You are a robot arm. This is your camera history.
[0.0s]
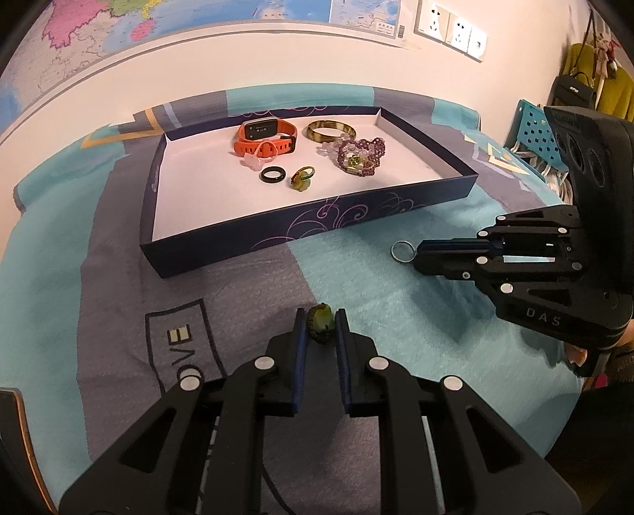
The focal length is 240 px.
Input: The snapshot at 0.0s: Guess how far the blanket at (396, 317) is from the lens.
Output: Approx. 14 centimeters
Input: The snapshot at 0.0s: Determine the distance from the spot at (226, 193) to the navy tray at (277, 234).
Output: Approx. 7 centimeters
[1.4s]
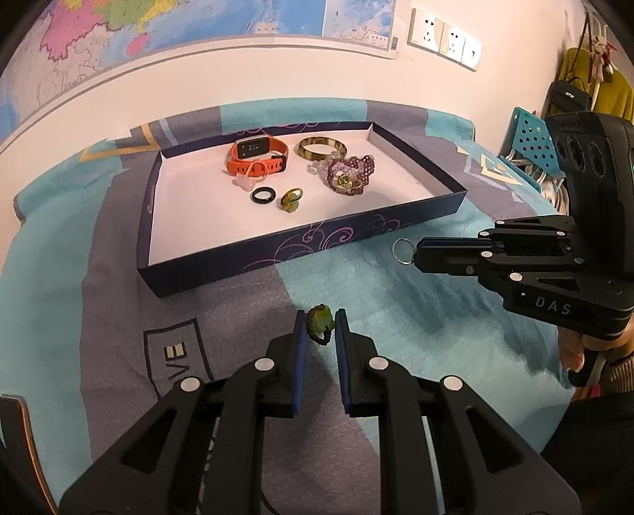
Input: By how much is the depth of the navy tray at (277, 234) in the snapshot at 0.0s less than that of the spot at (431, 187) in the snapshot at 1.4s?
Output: 11 centimeters
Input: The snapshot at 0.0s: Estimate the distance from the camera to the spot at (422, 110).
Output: Approx. 42 centimeters
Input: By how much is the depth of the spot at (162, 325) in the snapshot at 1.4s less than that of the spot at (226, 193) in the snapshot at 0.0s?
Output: 6 centimeters
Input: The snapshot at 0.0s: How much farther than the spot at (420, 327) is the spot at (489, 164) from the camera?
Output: Approx. 17 centimeters
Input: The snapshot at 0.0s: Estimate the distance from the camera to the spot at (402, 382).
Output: Approx. 7 centimeters
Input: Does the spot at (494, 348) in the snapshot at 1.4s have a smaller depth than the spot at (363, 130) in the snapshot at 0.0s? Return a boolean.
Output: True
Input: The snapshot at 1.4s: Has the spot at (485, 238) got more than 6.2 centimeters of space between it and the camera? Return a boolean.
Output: True
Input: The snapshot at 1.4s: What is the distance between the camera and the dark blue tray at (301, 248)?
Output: Approx. 17 centimeters
